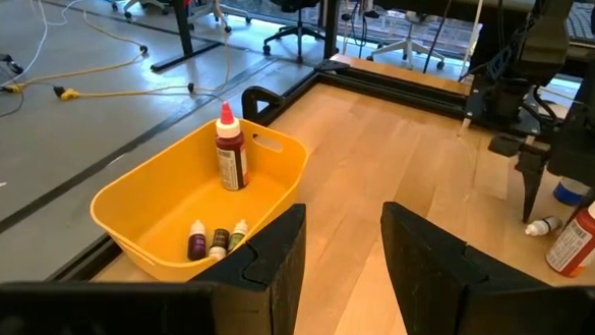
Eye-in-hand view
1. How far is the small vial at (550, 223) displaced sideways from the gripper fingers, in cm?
right: 27.8cm
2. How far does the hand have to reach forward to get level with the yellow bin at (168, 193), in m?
0.254m
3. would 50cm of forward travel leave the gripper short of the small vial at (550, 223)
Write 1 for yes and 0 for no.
0
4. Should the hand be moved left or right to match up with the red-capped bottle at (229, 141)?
left
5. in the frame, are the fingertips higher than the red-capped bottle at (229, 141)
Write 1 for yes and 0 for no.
0
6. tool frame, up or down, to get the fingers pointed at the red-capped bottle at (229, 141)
down
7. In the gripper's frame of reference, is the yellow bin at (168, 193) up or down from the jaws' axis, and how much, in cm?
down: 11.4cm
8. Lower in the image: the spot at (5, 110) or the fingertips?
the fingertips
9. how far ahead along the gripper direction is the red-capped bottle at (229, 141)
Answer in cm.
28.0cm
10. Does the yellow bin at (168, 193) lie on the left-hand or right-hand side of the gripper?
left
